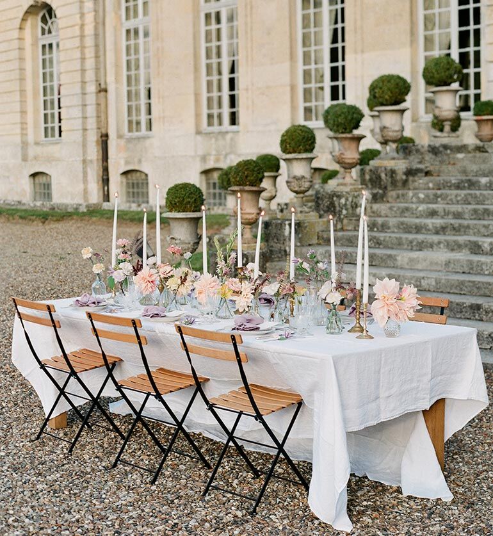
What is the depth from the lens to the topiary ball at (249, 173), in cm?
906.2
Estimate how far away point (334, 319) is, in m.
4.352
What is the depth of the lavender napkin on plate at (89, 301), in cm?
525.4
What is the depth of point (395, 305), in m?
4.094
